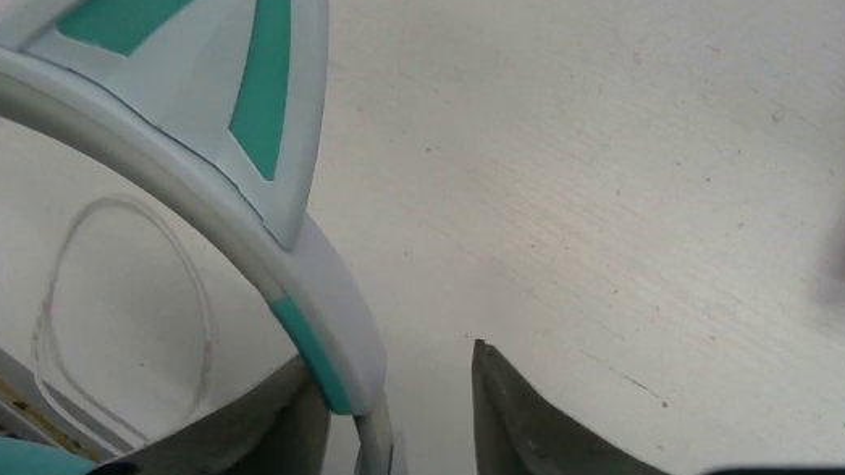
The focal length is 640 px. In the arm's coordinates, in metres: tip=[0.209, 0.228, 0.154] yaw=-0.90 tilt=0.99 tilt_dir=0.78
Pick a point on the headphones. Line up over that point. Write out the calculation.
Headphones: pixel (167, 57)
Going straight down, the gripper lands at: (401, 359)
Gap right in the image ≈ -0.021 m
Gap up in the image ≈ 0.045 m
Image right, in the arm's axes = (cos(yaw), sin(yaw)) = (cos(-0.90), sin(-0.90)) = (0.622, -0.783)
Image up, in the arm's axes = (-sin(yaw), cos(yaw)) = (0.783, 0.622)
Move = gap right · image right + gap up · image up = -0.021 · (0.622, -0.783) + 0.045 · (0.783, 0.622) = (0.022, 0.044) m
Target = tip + move = (0.209, 0.228) + (0.022, 0.044) = (0.231, 0.272) m
Distance to move = √(0.022² + 0.044²) = 0.049 m
Lined up already (within 0.02 m)? 0.049 ≥ 0.02, so no
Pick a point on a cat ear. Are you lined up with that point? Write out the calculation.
Cat ear: pixel (196, 20)
Going straight down, the gripper lands at: (401, 359)
Gap right in the image ≈ -0.016 m
Gap up in the image ≈ 0.049 m
Image right, in the arm's axes = (cos(yaw), sin(yaw)) = (cos(-0.90), sin(-0.90)) = (0.622, -0.783)
Image up, in the arm's axes = (-sin(yaw), cos(yaw)) = (0.783, 0.622)
Move = gap right · image right + gap up · image up = -0.016 · (0.622, -0.783) + 0.049 · (0.783, 0.622) = (0.028, 0.043) m
Target = tip + move = (0.209, 0.228) + (0.028, 0.043) = (0.237, 0.271) m
Distance to move = √(0.028² + 0.043²) = 0.051 m
Lined up (within 0.02 m)? 0.051 ≥ 0.02, so no
